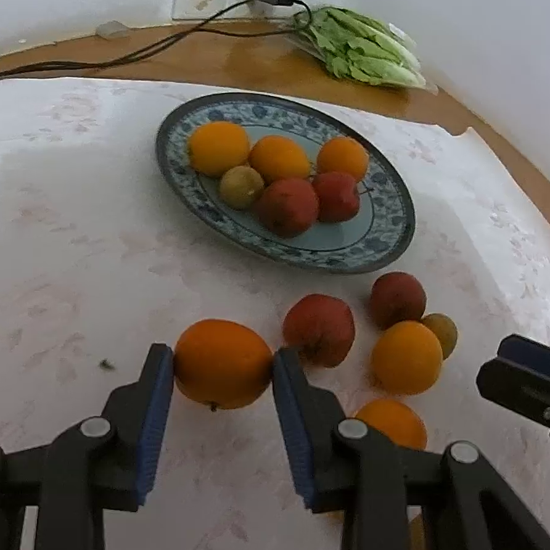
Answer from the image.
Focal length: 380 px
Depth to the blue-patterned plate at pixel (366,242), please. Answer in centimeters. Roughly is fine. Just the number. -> 22
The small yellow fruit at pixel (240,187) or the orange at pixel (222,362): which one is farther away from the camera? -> small yellow fruit
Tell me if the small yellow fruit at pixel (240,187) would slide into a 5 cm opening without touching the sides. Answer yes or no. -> Yes.
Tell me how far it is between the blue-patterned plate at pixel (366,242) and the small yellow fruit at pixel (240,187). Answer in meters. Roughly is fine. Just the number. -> 0.08
